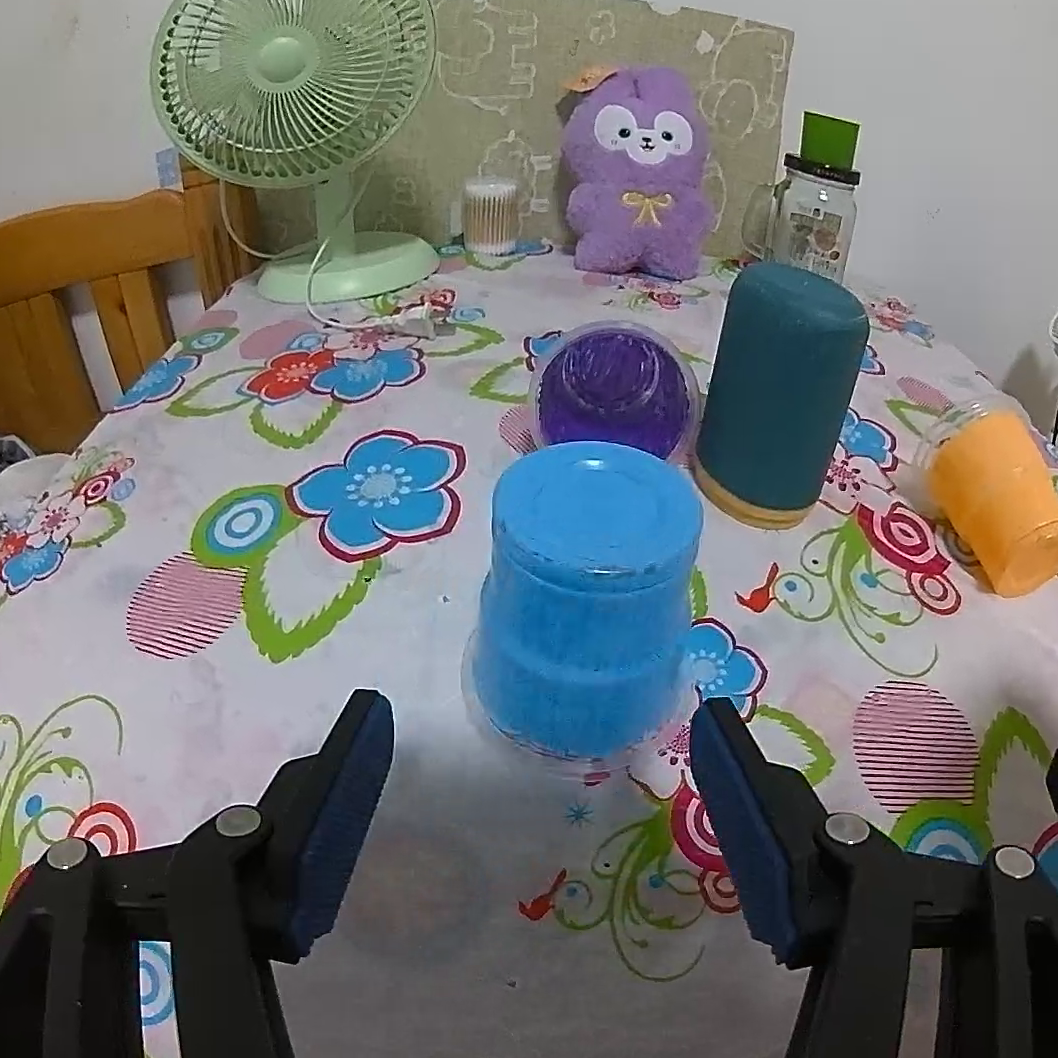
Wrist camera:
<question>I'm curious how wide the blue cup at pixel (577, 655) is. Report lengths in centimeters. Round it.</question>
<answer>approx. 6 cm</answer>
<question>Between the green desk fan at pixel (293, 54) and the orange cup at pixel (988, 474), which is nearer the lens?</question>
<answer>the orange cup</answer>
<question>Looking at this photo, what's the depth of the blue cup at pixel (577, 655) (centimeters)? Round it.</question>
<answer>approx. 15 cm</answer>
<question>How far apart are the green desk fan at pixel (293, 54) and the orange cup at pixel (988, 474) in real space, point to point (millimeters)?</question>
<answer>approx. 487 mm</answer>
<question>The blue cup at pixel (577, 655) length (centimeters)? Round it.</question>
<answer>approx. 9 cm</answer>
